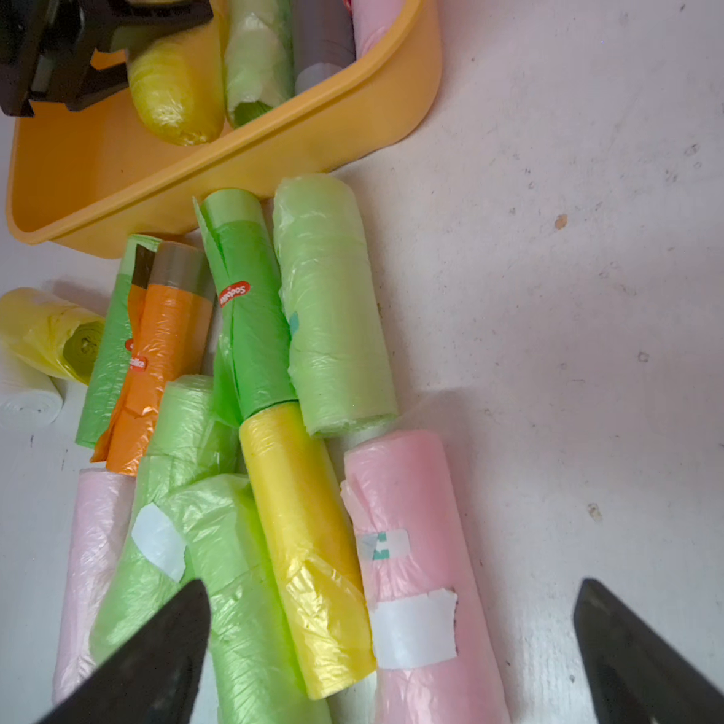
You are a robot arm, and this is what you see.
Q: Would nudging the green roll located at [255, 63] rightward in the camera's view give it more room from the white roll located at [6, 376]?
A: yes
Q: To shift a digital zoom from framing the green roll located at [255, 63] to framing the white roll located at [6, 376], which horizontal direction must the view pan in the image, left or right?
A: left
